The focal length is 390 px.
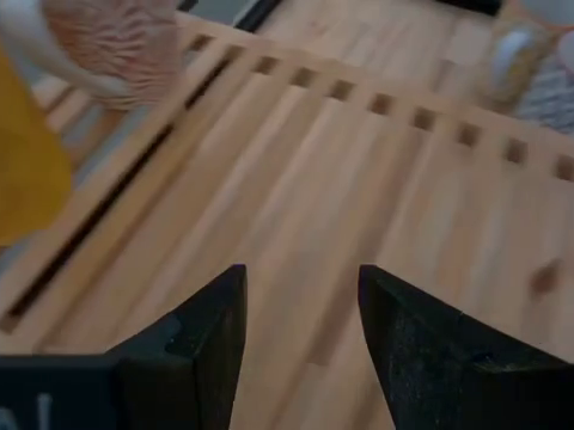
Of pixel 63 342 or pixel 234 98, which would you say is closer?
pixel 63 342

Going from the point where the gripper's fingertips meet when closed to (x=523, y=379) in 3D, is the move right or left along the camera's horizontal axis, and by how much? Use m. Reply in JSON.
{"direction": "right", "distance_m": 0.023}

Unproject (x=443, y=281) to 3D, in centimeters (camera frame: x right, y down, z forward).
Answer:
(7.4, 3.1, 18.4)

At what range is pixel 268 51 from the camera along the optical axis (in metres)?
0.265

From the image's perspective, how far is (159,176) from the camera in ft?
0.705

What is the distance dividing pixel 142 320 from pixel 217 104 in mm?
138

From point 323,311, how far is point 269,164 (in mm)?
88

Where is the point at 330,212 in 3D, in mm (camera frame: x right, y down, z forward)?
(23, -2, 205)

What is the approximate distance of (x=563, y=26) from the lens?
380 mm

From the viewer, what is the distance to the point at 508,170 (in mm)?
218

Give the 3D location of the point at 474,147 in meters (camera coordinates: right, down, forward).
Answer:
(0.109, -0.039, 0.228)

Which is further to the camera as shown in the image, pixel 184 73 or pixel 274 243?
pixel 184 73

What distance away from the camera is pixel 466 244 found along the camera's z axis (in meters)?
0.194

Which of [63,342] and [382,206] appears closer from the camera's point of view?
[63,342]

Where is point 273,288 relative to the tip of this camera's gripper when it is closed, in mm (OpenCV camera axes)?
(-13, 15, 74)

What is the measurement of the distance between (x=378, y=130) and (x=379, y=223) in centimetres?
6.3

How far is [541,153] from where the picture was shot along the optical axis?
222 millimetres

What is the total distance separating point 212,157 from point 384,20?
1.435 ft

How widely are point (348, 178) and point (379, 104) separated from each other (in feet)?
0.211

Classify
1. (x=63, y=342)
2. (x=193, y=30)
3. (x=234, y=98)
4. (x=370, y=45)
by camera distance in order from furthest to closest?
1. (x=370, y=45)
2. (x=193, y=30)
3. (x=234, y=98)
4. (x=63, y=342)

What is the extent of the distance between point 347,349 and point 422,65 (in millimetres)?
440

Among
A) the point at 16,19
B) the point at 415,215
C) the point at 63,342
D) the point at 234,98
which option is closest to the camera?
the point at 16,19

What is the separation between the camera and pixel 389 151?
0.224 meters

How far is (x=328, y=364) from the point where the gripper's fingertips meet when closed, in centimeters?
7.3

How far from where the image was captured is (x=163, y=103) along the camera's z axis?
0.790 feet

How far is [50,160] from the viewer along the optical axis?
18.7 cm

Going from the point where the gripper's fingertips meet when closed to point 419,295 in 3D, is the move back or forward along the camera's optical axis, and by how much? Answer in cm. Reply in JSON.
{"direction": "back", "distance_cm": 2.4}
